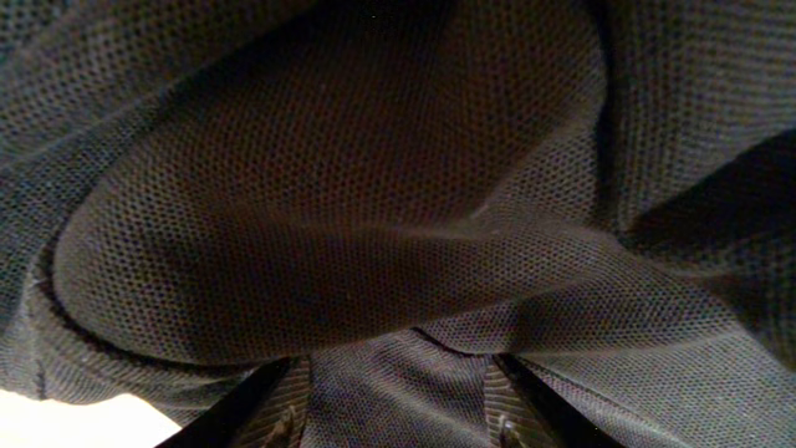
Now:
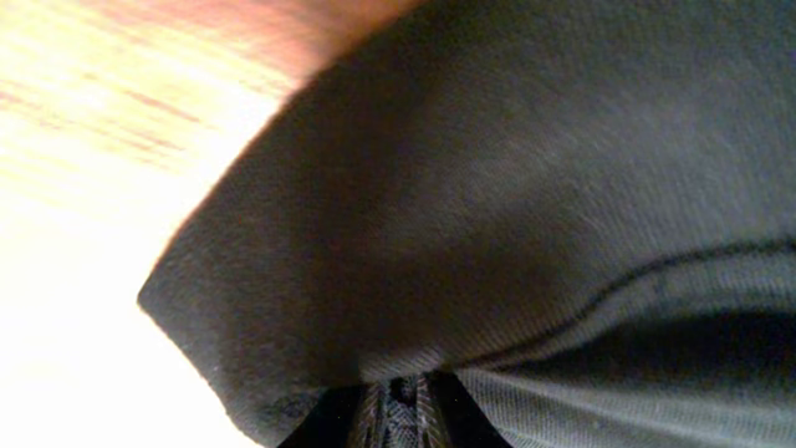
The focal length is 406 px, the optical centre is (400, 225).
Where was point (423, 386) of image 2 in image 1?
on the gripper
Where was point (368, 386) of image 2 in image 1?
on the gripper
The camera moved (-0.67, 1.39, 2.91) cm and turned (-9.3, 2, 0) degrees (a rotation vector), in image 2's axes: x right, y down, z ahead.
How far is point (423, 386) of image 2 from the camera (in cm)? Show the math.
Match in image 1: it moves with the camera, so can't triangulate
Depth by eye: about 7.8 cm
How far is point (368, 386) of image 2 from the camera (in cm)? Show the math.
Match in image 1: it moves with the camera, so can't triangulate
Depth by eye: about 7.9 cm
